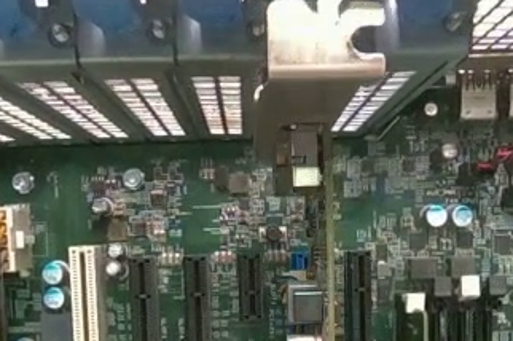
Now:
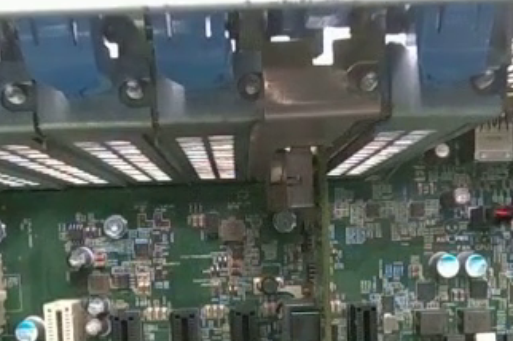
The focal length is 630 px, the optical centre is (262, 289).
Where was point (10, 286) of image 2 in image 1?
[37, 232]
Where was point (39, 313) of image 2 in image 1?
[63, 256]
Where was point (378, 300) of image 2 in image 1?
[372, 247]
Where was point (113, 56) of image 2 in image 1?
[142, 2]
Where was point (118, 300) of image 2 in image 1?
[135, 246]
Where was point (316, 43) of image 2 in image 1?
out of view
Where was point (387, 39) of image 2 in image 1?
out of view
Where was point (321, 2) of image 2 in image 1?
out of view
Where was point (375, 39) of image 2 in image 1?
out of view
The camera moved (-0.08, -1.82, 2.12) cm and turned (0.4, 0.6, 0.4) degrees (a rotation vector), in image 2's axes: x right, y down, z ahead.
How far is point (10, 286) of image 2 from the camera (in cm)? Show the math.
In image 1: (37, 232)
Lens distortion: small
Corrected for the turn = (37, 232) rotated by (-0.4, -0.6, -0.4) degrees = (29, 238)
Parallax in y = 238 - 286 = -48 px
Pixels from centre = 238 - 289 = -51 px
Depth = (focal length * move down - pixels from centre * move ahead) / parallax = (630 * (-1.82) - (-51) * 2.12) / (-48) = (-1146.6 - (-108.12)) / (-48) = -1038.48 / (-48) = 21.6 cm
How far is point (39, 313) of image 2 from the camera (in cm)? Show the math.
In image 1: (63, 256)
Lens distortion: small
Corrected for the turn = (63, 256) rotated by (-0.4, -0.6, -0.4) degrees = (56, 262)
Parallax in y = 262 - 313 = -51 px
Pixels from centre = 262 - 289 = -27 px
Depth = (focal length * move down - pixels from centre * move ahead) / parallax = (630 * (-1.82) - (-27) * 2.12) / (-51) = (-1146.6 - (-57.24)) / (-51) = -1089.36 / (-51) = 21.4 cm
